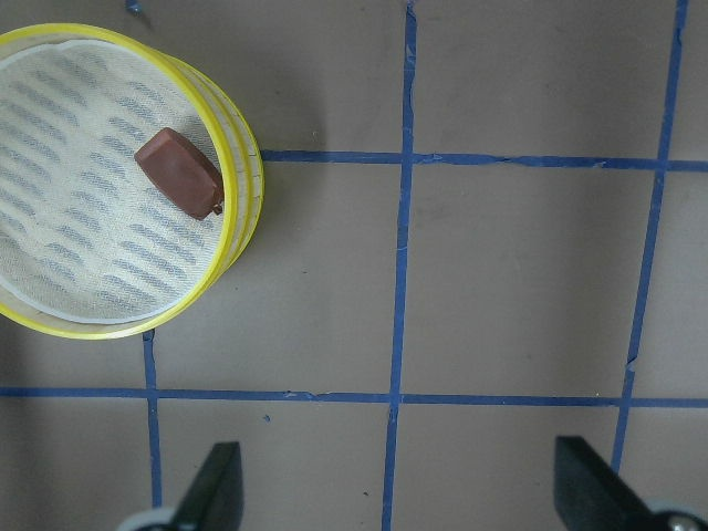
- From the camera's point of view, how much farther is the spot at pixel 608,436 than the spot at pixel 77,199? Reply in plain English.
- The spot at pixel 608,436 is more remote from the camera than the spot at pixel 77,199 by 5.4 inches.
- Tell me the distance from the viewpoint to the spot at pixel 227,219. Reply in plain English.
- The spot at pixel 227,219 is at a depth of 14.3 inches.
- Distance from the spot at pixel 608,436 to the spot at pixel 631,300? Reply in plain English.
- The Euclidean distance from the spot at pixel 631,300 to the spot at pixel 608,436 measures 5.7 inches.
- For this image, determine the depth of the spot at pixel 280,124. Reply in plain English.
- The z-distance from the camera to the spot at pixel 280,124 is 18.2 inches.
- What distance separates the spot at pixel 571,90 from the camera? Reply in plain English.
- The spot at pixel 571,90 has a depth from the camera of 17.9 inches.
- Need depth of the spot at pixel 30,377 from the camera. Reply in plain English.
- In this image, the depth of the spot at pixel 30,377 is roughly 20.2 inches.
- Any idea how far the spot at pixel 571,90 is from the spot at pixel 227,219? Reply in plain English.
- The vector from the spot at pixel 571,90 to the spot at pixel 227,219 has a length of 12.6 inches.
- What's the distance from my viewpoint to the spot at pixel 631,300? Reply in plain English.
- Along the camera's viewing axis, the spot at pixel 631,300 is 19.6 inches out.
